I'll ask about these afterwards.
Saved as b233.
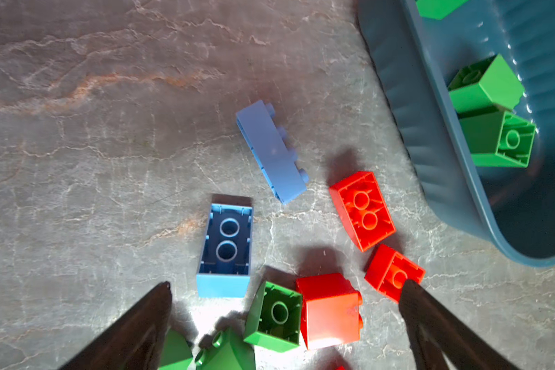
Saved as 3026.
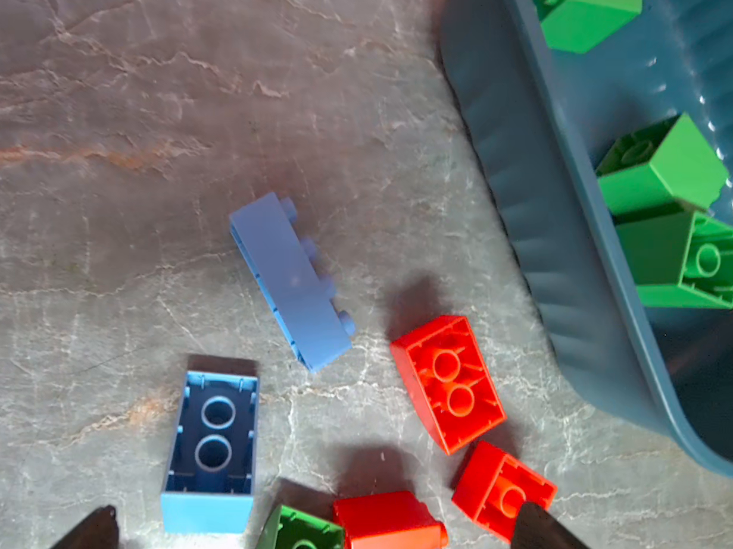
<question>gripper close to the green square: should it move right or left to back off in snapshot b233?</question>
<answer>left</answer>
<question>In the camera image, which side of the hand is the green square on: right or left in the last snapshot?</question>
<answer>right</answer>
